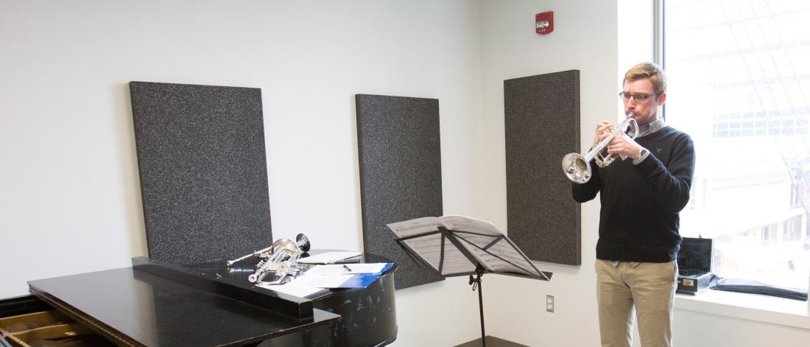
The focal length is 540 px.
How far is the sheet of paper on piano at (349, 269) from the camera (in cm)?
202.1
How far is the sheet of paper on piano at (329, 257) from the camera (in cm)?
230.3
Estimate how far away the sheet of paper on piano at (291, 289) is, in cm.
173.0
